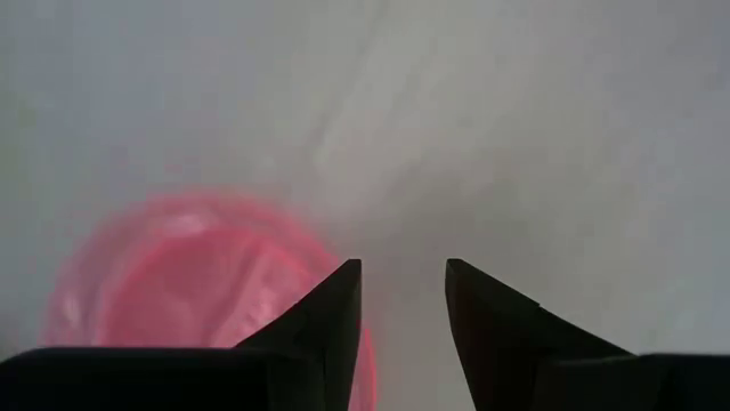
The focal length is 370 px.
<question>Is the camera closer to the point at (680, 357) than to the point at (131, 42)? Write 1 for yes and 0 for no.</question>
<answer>1</answer>
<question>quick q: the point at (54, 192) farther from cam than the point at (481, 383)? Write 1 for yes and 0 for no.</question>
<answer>1</answer>
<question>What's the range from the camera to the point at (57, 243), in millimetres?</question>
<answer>Around 186 millimetres</answer>
